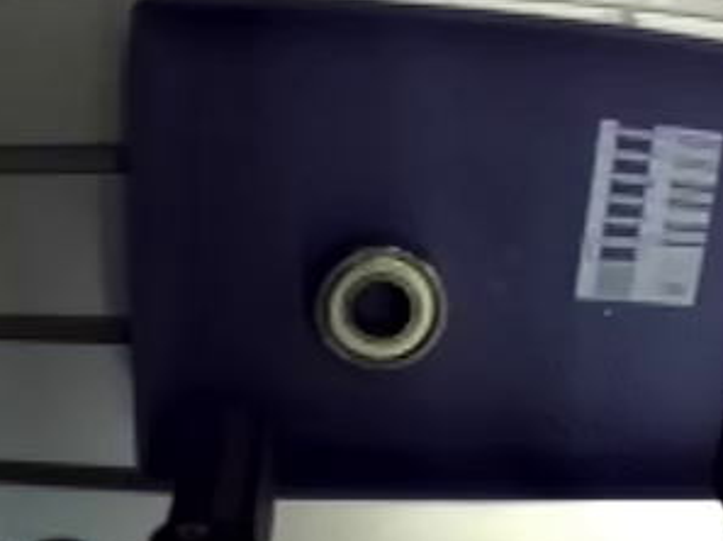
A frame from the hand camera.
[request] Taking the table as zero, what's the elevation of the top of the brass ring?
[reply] About 2.0 cm.
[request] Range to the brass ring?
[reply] About 23.8 cm.
